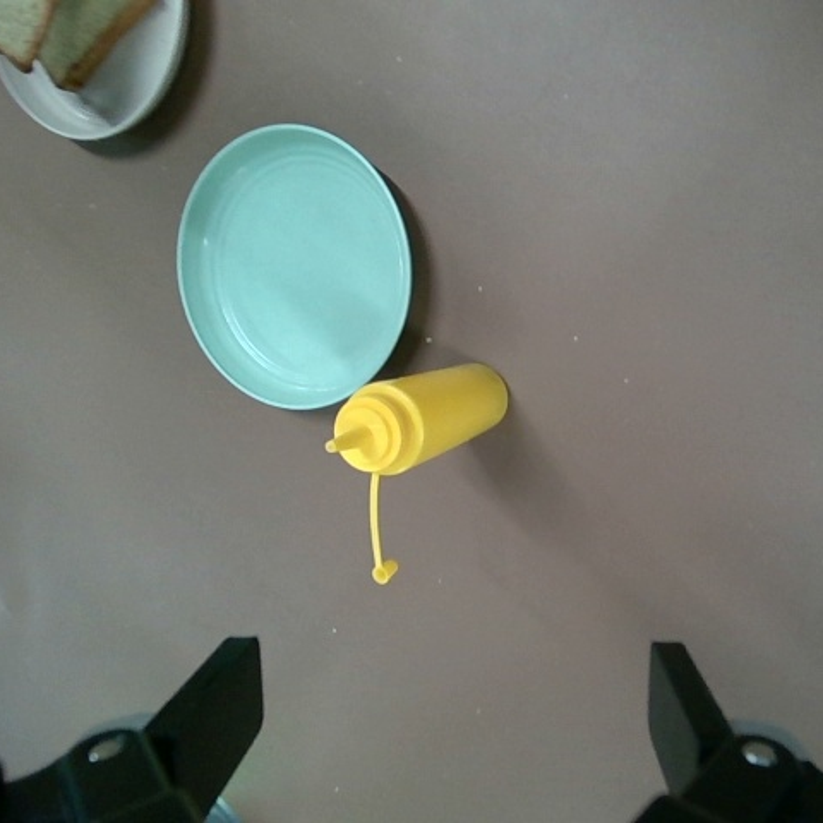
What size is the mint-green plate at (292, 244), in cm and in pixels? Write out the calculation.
Physical size ≈ 19.7 cm
Edges: (294, 126), (294, 408)
Size in the image = 408 − 126 = 282 px
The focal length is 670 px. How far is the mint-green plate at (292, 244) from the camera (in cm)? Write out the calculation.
Distance from the camera = focal length × physical size / size in the image = 670 × 19.7 / 282 = 46.8 cm
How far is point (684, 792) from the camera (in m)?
0.093
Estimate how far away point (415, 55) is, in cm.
44.1
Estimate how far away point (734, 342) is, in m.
0.403
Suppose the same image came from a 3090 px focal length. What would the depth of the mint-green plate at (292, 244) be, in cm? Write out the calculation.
Distance from the camera = focal length × physical size / size in the image = 3090 × 19.7 / 282 = 215.9 cm
